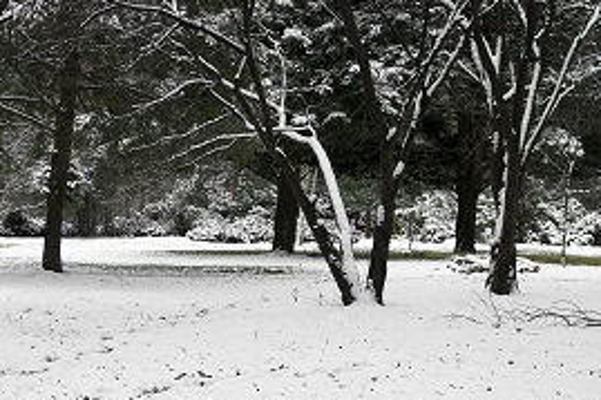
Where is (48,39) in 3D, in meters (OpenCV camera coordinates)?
(-4.74, -3.01, 14.46)

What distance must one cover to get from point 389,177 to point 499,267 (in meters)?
3.48

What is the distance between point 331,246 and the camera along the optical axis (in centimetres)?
1224

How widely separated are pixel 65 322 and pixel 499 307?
668cm

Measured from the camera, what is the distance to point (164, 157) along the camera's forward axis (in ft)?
70.8

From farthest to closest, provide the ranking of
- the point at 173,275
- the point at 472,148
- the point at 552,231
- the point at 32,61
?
the point at 552,231 → the point at 472,148 → the point at 173,275 → the point at 32,61

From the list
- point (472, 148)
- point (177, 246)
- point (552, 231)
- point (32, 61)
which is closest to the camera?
point (32, 61)

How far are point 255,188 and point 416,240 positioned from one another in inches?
410

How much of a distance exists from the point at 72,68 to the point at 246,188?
1811 cm

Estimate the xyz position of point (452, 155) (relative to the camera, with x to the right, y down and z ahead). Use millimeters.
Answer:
(4492, -1309, 24930)

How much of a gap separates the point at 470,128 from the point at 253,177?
35.4ft

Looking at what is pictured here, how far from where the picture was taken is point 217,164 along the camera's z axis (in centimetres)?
2521

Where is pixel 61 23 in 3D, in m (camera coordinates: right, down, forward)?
(-4.35, -3.20, 14.04)

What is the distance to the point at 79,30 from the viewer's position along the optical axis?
13343mm

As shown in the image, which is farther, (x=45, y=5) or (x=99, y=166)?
(x=99, y=166)

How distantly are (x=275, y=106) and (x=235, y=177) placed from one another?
485 inches

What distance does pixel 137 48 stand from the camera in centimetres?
1577

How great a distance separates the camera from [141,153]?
21219mm

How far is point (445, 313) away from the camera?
12006 millimetres

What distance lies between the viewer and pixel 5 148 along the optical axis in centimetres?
2199

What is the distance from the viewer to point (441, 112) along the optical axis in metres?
23.2

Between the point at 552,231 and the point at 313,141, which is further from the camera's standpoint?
the point at 552,231

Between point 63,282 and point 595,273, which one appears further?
point 595,273
